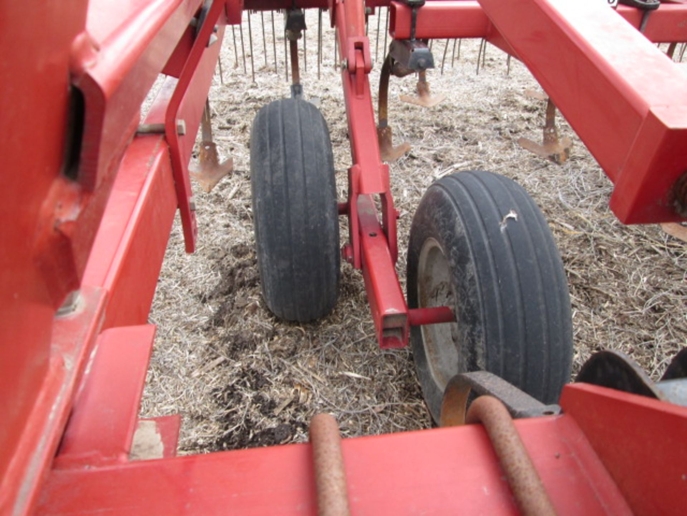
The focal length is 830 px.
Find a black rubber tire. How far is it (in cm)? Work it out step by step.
Pixel: (488, 287)
Opposite edges: (461, 173), (516, 386)
Apparent span = sqrt((516 - 461)^2 + (386 - 173)^2) = 220 px
Physical span: about 53.5 cm
Depth = focal length * physical span / apparent span = 830 * 53.5 / 220 = 201.8 cm
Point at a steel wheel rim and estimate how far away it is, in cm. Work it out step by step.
Pixel: (438, 296)
Opposite edges: (430, 237), (444, 387)
Apparent span = sqrt((444 - 430)^2 + (387 - 237)^2) = 151 px
Physical span: about 43.7 cm
Depth = focal length * physical span / apparent span = 830 * 43.7 / 151 = 240.2 cm
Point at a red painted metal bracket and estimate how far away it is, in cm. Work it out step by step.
Pixel: (108, 400)
Opposite edges: (82, 466), (137, 326)
Apparent span = sqrt((137 - 82)^2 + (466 - 326)^2) = 150 px
Physical span: about 24.8 cm
Depth = focal length * physical span / apparent span = 830 * 24.8 / 150 = 137.2 cm
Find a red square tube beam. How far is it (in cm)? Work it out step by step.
Pixel: (380, 279)
Opposite edges: (363, 195), (395, 347)
Apparent span = sqrt((395 - 363)^2 + (347 - 195)^2) = 155 px
Physical span: about 40.5 cm
Depth = focal length * physical span / apparent span = 830 * 40.5 / 155 = 216.9 cm
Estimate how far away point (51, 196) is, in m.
1.139
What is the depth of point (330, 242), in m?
2.448
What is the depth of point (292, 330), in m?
2.699
